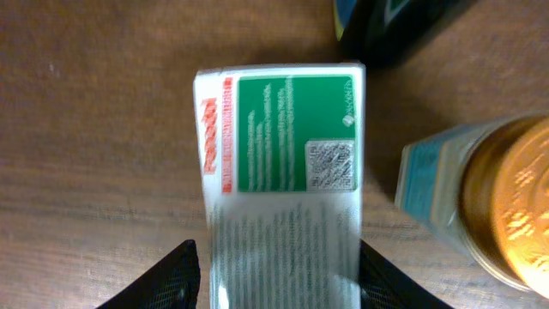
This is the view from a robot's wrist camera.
Would the dark bottle at (383,27) remain out ahead of the end effector after it moves 0.03 metres forward? (yes/no) No.
Please say if the dark bottle at (383,27) is on the left or right of the tool. Right.
Give the up/down error between the gripper's forward axis and the dark bottle at (383,27), measured in the wrist camera view. (Unit: metres) Up 0.070 metres.
How far are the gripper fingertips from the packet at (280,112)? (Unit: metres) 0.050 metres.
Move the end effector until it points at the gold-lidded jar at (503,196) — how far in each direction, sideways and vertical? (Unit: metres) Right 0.046 metres and up 0.041 metres.
